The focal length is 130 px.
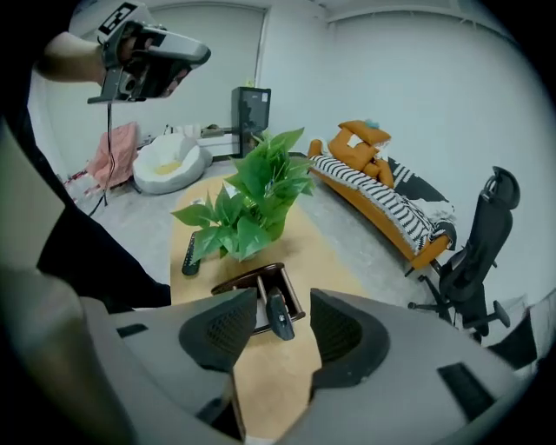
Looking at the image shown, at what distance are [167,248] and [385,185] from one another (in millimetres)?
2059

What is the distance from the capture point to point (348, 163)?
4.281ft

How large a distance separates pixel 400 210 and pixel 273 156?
1178 mm

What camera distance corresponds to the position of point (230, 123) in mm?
1712

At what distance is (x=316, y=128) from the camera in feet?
6.518

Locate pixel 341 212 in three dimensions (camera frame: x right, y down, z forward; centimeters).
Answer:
(68.3, -12.2, 134.5)

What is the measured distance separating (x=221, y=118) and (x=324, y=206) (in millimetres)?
1986

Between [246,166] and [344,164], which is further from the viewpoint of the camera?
[344,164]

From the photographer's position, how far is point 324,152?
1.445 metres

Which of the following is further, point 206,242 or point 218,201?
point 218,201

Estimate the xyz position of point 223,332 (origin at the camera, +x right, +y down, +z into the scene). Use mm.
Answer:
(-34, 67, 64)

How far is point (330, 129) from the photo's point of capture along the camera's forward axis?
1.766m

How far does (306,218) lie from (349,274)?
0.846 feet

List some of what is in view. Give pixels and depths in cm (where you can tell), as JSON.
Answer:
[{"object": "dark remote control", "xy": [279, 314]}, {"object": "dark wooden holder", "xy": [261, 294], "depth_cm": 20.2}]

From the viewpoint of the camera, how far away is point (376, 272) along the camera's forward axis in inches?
34.29

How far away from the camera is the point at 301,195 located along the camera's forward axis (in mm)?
1461

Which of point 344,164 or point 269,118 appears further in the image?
point 269,118

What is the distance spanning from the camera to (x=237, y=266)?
341 millimetres
